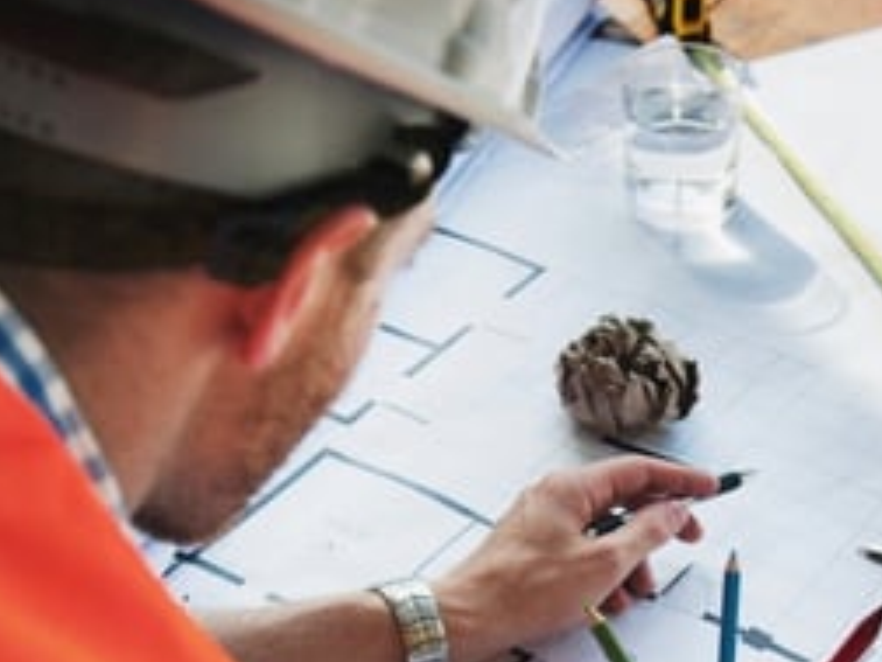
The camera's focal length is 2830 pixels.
Prompt: So how far away from us is the glass of water in this picture? Answer in a sentence.
Response: The scene depth at the glass of water is 1.6 m.

Prompt: What is the maximum extent of the glass of water? Answer in a sentence.
Response: From one end to the other, the glass of water is roughly 0.1 m.

Prompt: Check whether the width of the glass of water is under 0.1 m. Answer yes or no.
Response: yes

